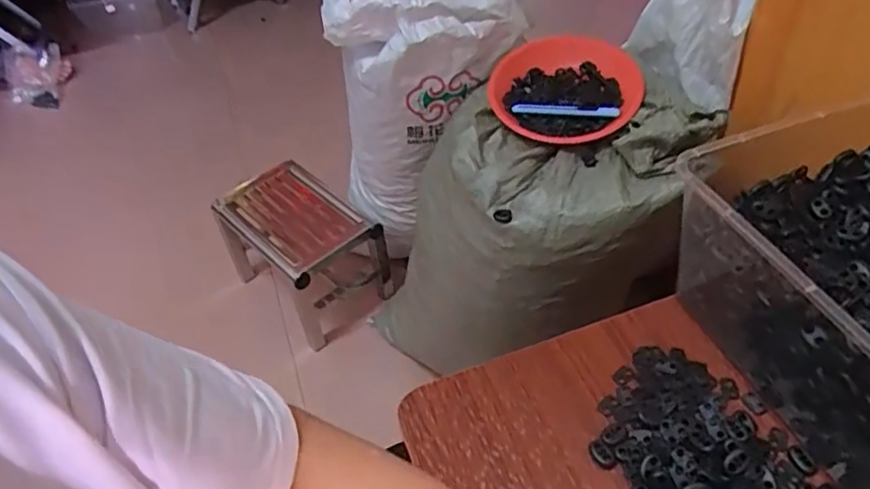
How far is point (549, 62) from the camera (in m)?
0.806
